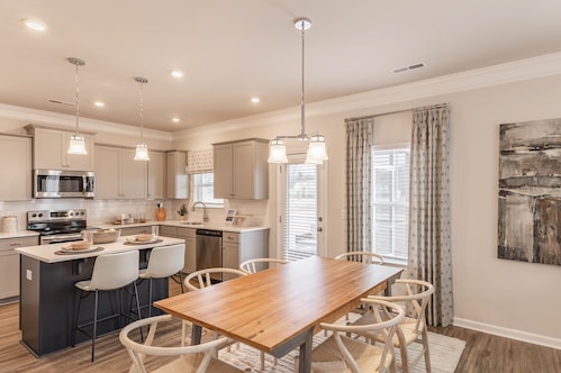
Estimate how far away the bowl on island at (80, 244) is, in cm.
328.0
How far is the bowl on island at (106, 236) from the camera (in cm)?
362.9
